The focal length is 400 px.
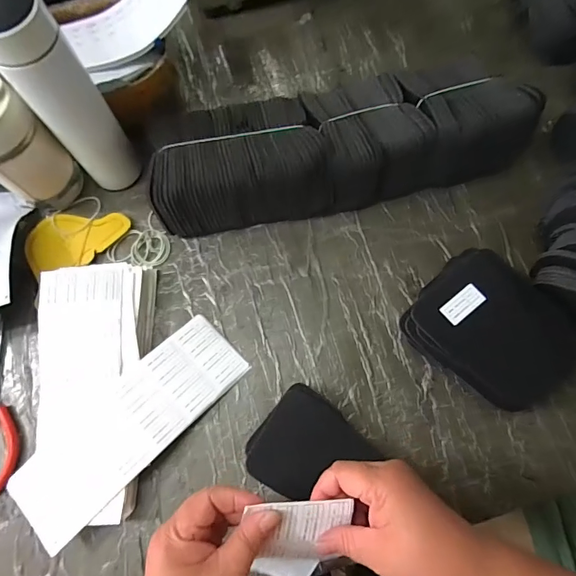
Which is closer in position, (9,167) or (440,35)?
(9,167)

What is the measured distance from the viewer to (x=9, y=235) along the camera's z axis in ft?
1.462

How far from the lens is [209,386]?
43.6 cm

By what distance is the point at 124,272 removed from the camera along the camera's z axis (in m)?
0.454

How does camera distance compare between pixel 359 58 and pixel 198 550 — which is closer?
pixel 198 550

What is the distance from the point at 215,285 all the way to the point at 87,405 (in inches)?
7.32

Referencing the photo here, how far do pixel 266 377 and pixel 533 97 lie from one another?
16.24 inches

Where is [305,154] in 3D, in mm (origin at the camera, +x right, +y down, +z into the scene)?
(18, -139, 417)

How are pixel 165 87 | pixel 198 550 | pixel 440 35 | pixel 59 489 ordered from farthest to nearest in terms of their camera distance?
pixel 440 35
pixel 165 87
pixel 59 489
pixel 198 550

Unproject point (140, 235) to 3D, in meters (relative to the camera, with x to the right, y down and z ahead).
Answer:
(-0.183, -0.064, 0.496)

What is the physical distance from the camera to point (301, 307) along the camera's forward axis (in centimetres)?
47.1

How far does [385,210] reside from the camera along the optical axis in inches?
19.84

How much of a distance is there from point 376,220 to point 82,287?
0.352 m

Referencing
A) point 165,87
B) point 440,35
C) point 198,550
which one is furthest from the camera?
point 440,35

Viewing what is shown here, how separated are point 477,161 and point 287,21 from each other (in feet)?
1.138

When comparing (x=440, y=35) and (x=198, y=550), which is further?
(x=440, y=35)

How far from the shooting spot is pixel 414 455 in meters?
0.418

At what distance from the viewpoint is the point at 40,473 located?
401 millimetres

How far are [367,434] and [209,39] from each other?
574 mm

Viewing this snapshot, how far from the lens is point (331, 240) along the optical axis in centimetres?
49.4

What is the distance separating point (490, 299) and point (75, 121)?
0.452m

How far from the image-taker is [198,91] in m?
0.565

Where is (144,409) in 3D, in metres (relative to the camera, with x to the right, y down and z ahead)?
(-0.149, 0.126, 0.418)
